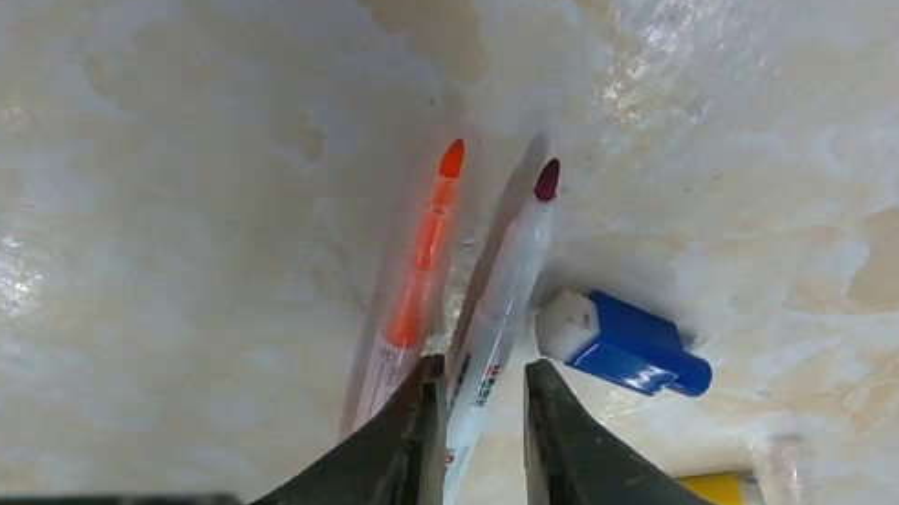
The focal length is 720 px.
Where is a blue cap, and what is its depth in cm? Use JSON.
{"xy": [634, 354], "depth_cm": 14.1}
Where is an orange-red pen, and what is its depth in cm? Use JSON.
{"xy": [403, 332], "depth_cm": 14.8}
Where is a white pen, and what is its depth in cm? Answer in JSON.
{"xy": [500, 311], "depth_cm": 14.1}
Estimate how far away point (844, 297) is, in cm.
14.8
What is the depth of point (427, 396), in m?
0.119
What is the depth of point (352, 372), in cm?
16.0
